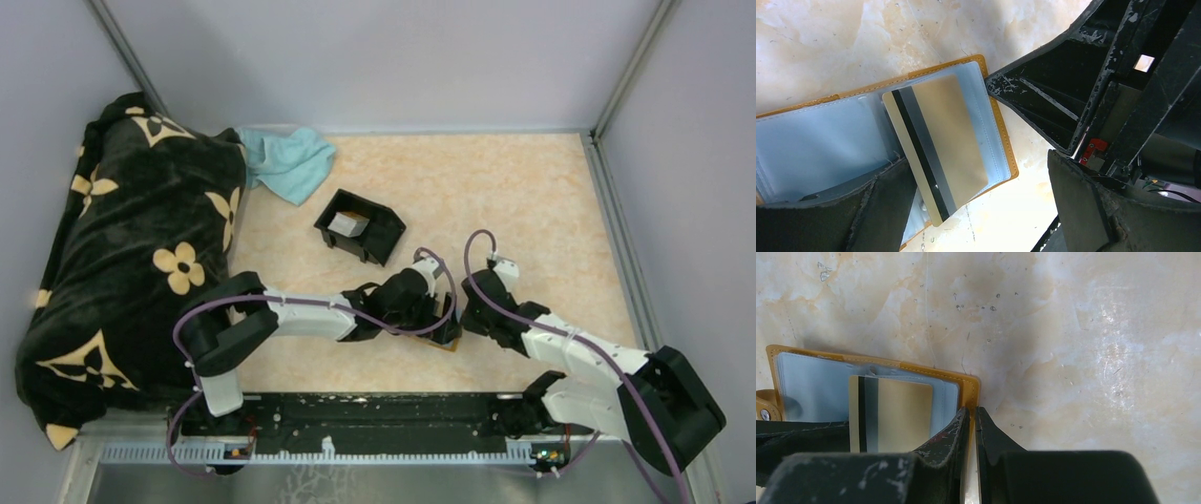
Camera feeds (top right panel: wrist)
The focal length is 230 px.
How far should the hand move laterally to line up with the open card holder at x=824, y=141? 8.7 centimeters to the left
